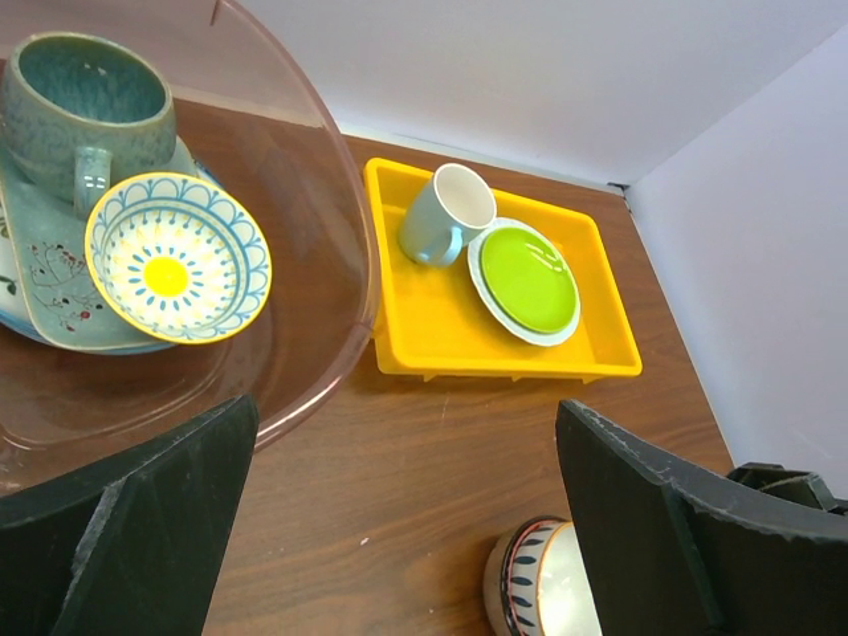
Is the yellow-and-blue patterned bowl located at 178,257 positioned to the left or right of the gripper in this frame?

left

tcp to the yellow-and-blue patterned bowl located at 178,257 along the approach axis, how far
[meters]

0.216

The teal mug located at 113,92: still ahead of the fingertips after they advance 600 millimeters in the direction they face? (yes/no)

no

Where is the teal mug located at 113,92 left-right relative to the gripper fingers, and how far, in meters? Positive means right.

-0.236

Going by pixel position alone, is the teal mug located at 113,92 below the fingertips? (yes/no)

no

